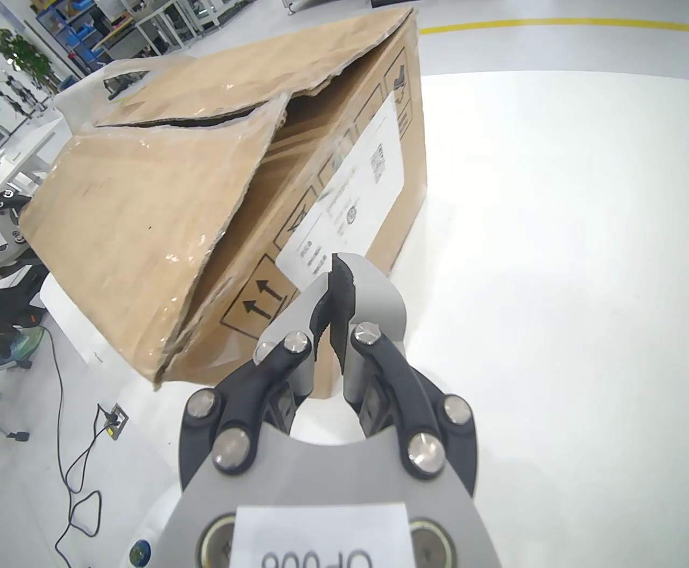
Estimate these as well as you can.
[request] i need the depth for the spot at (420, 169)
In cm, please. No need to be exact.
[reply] ~24 cm.
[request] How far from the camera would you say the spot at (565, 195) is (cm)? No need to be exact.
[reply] ~23 cm.
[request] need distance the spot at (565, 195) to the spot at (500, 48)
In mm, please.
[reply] ~1740 mm.
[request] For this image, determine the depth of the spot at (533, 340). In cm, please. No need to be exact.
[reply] ~18 cm.
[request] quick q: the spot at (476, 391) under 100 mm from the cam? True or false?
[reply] False.
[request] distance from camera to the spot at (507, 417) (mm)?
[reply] ~169 mm.
